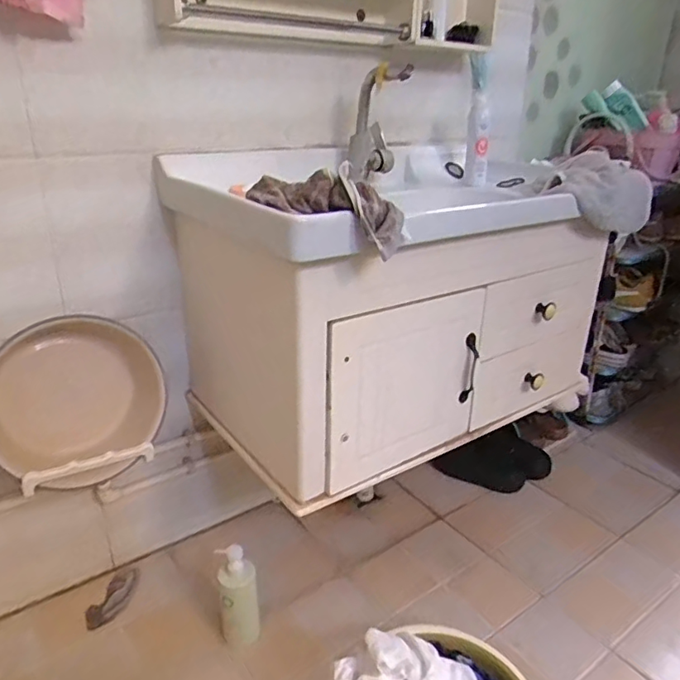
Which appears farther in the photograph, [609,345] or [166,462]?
[609,345]

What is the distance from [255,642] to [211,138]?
97.7 centimetres

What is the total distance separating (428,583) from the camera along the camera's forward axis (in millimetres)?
1255

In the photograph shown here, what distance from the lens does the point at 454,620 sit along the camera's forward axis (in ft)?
3.68

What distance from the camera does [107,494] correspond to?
1.18 metres

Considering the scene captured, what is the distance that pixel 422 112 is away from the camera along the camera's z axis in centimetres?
132.9

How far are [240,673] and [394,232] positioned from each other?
85.2cm

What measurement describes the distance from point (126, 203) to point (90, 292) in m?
0.18

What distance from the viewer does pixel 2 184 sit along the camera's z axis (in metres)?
0.89

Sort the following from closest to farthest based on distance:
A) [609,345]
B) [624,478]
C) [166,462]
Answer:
[166,462]
[624,478]
[609,345]

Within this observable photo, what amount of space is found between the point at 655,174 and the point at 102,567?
1.69 metres

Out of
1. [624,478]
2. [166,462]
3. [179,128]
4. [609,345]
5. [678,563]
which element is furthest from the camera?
[609,345]

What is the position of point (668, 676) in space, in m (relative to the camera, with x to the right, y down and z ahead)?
(0.619, 0.633, 1.052)

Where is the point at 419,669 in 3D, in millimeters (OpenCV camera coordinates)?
(118, 489, 829)

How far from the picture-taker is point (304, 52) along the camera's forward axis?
1.08m

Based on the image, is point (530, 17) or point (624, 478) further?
point (624, 478)

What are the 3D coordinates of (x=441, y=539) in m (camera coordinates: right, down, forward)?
(0.250, 0.494, 1.381)

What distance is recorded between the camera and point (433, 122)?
4.423 feet

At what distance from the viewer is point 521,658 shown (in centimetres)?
107.8

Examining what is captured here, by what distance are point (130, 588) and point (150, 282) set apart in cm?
64.9

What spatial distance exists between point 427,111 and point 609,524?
1.14 m

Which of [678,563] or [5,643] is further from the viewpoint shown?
[678,563]

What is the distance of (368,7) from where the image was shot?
1.11 m
